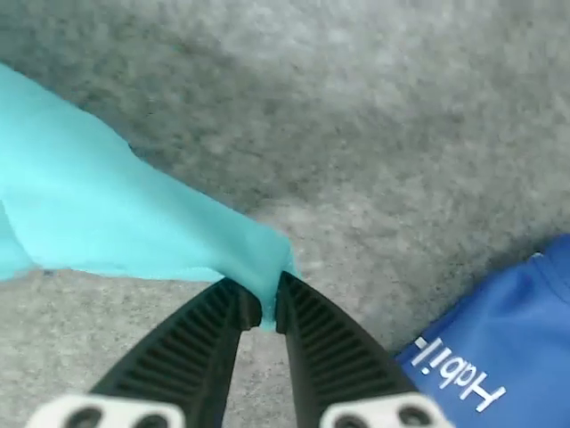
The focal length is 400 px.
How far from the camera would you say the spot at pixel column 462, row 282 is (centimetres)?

20.9 cm.

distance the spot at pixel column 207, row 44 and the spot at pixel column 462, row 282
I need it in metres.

0.169 m.

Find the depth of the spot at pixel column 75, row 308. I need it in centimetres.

20.3 cm.

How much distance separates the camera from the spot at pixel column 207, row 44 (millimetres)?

170 mm.

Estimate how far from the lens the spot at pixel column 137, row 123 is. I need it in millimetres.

178 mm.

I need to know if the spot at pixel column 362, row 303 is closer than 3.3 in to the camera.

No.

